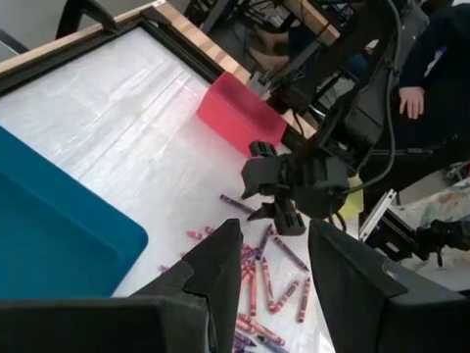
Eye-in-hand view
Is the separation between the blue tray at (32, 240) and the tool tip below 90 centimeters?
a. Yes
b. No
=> a
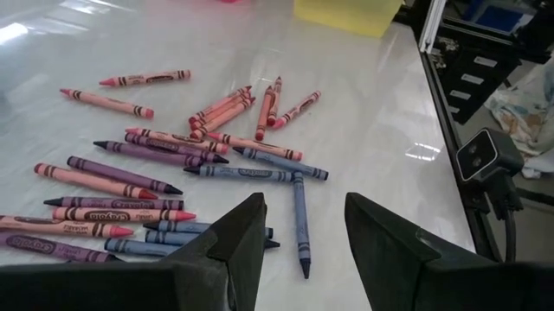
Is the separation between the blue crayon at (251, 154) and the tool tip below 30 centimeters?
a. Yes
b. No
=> a
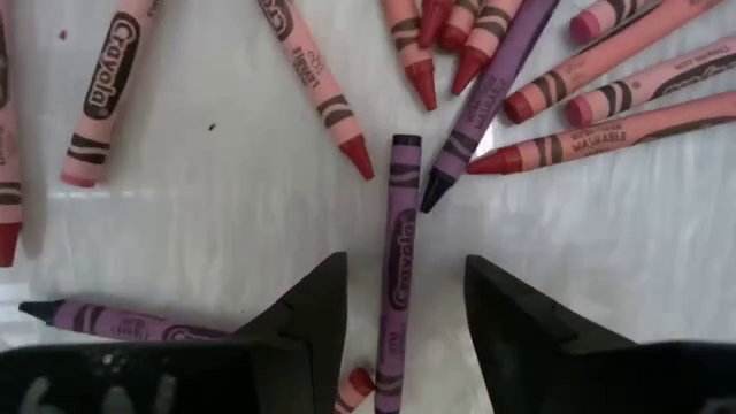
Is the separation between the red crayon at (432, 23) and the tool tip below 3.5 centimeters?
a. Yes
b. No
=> b
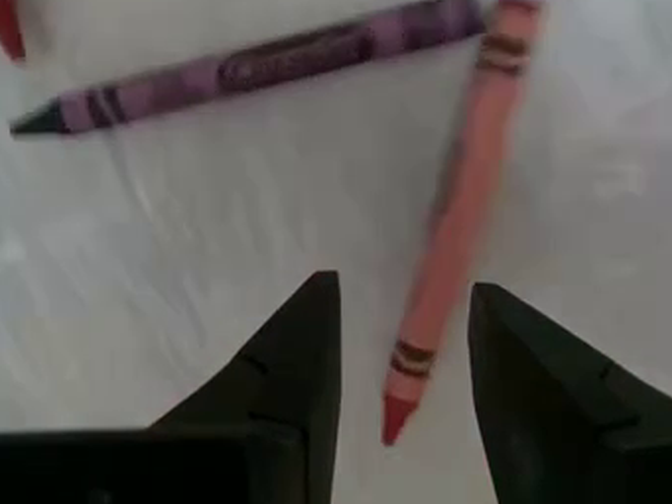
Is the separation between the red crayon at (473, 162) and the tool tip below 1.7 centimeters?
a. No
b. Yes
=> a
